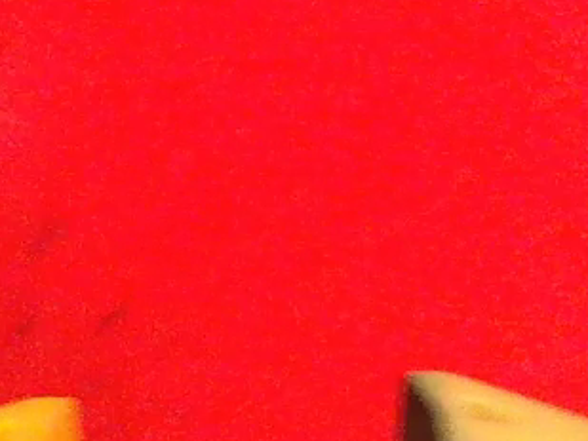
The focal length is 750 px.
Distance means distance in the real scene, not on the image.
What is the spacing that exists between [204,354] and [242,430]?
0.77 inches

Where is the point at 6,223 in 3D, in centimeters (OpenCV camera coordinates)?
(-6.2, 0.1, 15.8)

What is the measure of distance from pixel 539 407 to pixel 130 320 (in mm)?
103

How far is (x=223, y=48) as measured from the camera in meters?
0.169

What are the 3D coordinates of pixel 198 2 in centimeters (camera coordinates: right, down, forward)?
(-2.2, -5.0, 16.8)

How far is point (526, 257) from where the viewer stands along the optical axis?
19.1 cm

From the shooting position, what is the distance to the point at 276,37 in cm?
17.2

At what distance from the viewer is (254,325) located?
0.573 feet

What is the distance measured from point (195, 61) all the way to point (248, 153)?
2.4 cm

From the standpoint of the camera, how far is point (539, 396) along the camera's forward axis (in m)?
0.195

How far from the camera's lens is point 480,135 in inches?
7.35

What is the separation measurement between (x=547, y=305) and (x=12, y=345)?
0.127 m

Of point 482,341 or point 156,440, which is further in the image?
point 482,341

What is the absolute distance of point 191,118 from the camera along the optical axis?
0.552 feet

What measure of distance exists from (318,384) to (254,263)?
32 millimetres

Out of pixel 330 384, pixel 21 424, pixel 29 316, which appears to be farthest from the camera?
pixel 330 384

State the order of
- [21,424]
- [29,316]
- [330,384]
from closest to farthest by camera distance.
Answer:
[21,424]
[29,316]
[330,384]

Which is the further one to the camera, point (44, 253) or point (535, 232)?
point (535, 232)

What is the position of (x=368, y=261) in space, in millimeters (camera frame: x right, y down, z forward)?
(17, 9, 181)

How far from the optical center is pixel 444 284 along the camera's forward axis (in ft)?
0.612

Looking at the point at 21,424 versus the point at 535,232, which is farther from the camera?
the point at 535,232

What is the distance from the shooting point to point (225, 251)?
17.2cm
